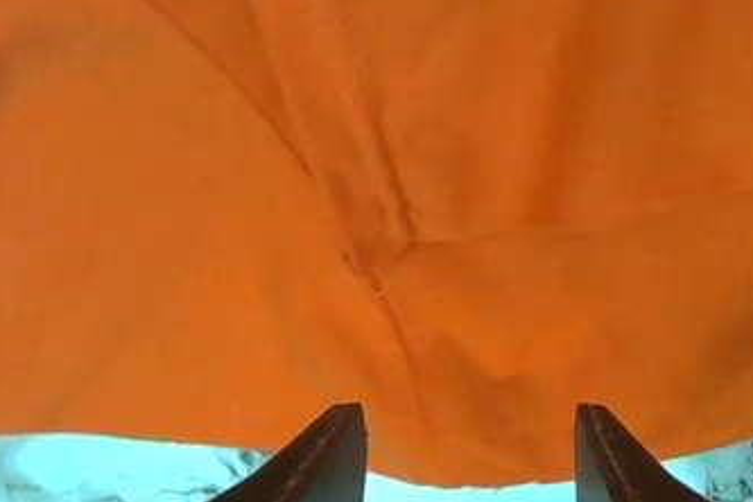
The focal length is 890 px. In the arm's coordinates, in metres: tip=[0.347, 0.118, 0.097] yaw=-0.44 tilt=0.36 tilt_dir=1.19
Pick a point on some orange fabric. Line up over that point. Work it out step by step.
Orange fabric: at (229, 98)
Going straight down, the gripper lands at: (484, 238)
Offset right in the picture ≈ -0.058 m
Offset up in the picture ≈ 0.034 m
Picture right, in the arm's axes = (cos(yaw), sin(yaw)) = (cos(-0.44), sin(-0.44)) = (0.905, -0.426)
Picture up, in the arm's axes = (-sin(yaw), cos(yaw)) = (0.426, 0.905)
Move = offset right × picture right + offset up × picture up = -0.058 × (0.905, -0.426) + 0.034 × (0.426, 0.905) = (-0.038, 0.055) m
Target = tip + move = (0.347, 0.118) + (-0.038, 0.055) = (0.309, 0.173) m
Distance to move = √((-0.038)² + 0.055²) = 0.067 m
Lined up before moving (within 0.02 m)? 0.067 ≥ 0.02, so no
